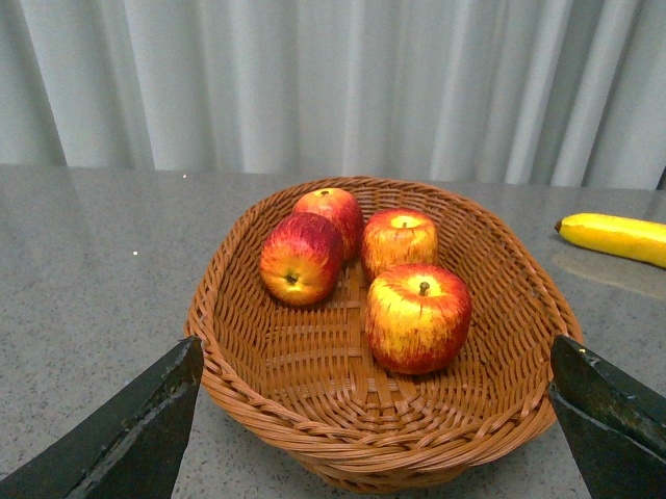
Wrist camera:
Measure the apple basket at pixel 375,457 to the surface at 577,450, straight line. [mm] Looks like 95 millimeters.
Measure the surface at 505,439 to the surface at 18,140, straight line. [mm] Looks like 818 millimeters.
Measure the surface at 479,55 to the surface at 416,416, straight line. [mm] Looks like 527 millimeters.
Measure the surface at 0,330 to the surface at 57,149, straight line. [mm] Looks like 489 millimeters.
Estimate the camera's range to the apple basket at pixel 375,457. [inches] It's about 6.6 inches away.
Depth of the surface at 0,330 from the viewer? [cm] It's about 33.1 centimeters away.
